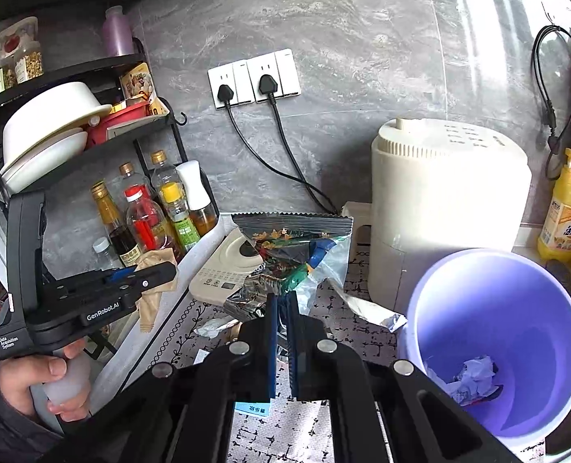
Between pixel column 369, row 108 and pixel column 124, row 211, the one lying at greater depth is pixel column 124, row 211.
Relative to the camera, pixel column 288, row 75 sits at a depth of 37.3 cm.
From the viewpoint of this photo, pixel column 110, row 331 is 36.4 cm away.
From where the picture was taken, pixel column 92, row 340 is about 30.8 cm away.
The depth at pixel column 229, row 151 is 50.6 cm.
Along the camera's viewing axis, pixel column 287, row 47 is 35.0 cm out.
The straight-line distance between pixel column 229, row 151 and pixel column 110, row 331 is 44.4 cm.
